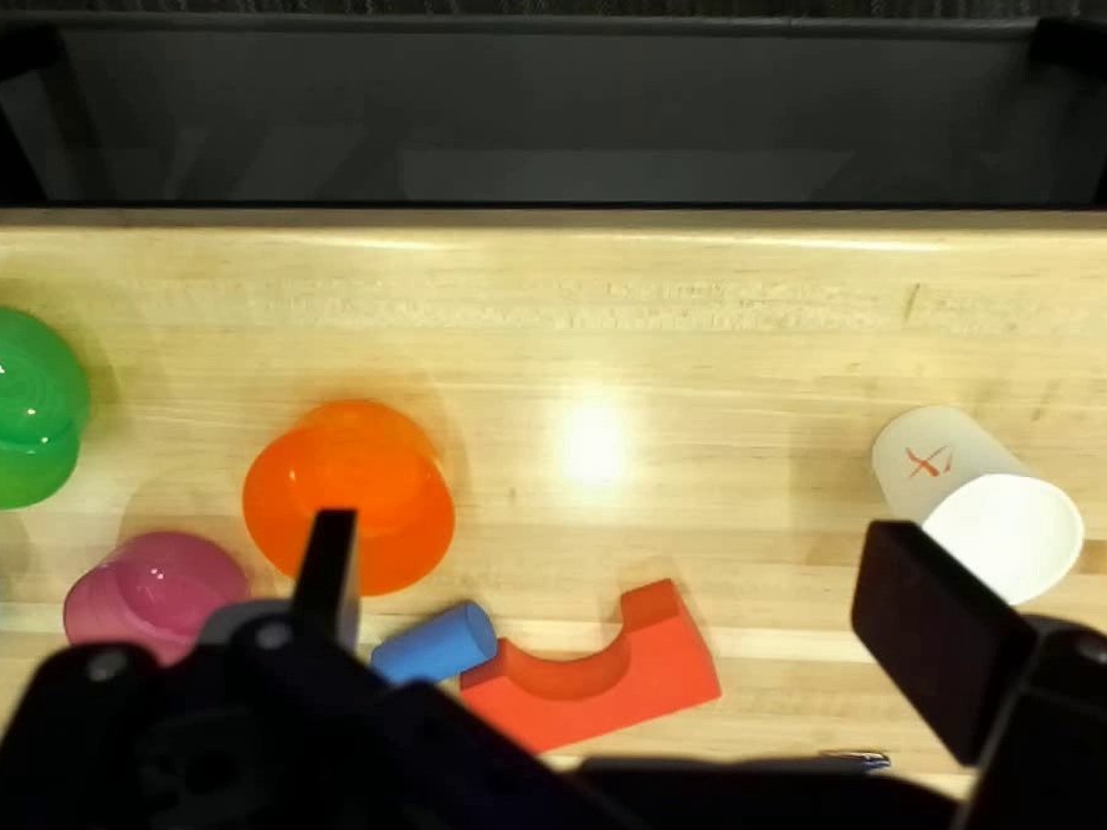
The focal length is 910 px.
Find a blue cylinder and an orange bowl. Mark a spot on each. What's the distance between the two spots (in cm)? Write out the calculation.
Blue cylinder: at (436, 643), depth ≈ 56.9 cm
Orange bowl: at (349, 490), depth ≈ 54.4 cm
Offset across the image ≈ 11.0 cm
Depth offset = 56.9 - 54.4 = 2.5 cm
Total distance = sqrt(offset across the image^2 + depth offset^2) = sqrt(11.0^2 + 2.5^2) = 11.3 cm
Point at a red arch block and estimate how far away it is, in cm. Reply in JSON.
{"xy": [610, 690], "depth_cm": 57.2}
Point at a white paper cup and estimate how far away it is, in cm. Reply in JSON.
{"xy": [936, 454], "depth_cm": 45.6}
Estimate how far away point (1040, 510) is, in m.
0.421
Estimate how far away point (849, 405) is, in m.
0.501
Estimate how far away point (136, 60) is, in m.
1.354
